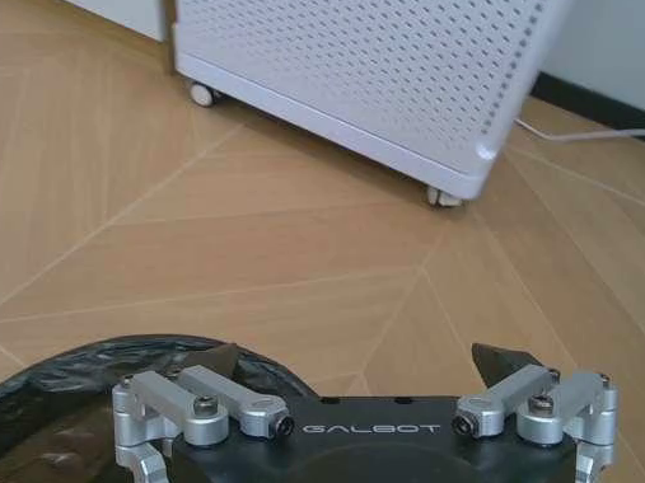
The 3D distance between pixel (218, 237) and pixel (29, 4) comes to 77 cm.
Taking depth into account, pixel (54, 155) and pixel (351, 38) are 48 cm apart.
The camera's distance to pixel (218, 237) comes out to 71 cm.
Between pixel (430, 286) and pixel (29, 4), the one closer to the camera is pixel (430, 286).
In camera coordinates, pixel (300, 201) has a depth of 79 cm.
Seen from the camera, of pixel (183, 38) and pixel (351, 38) the further one is pixel (183, 38).
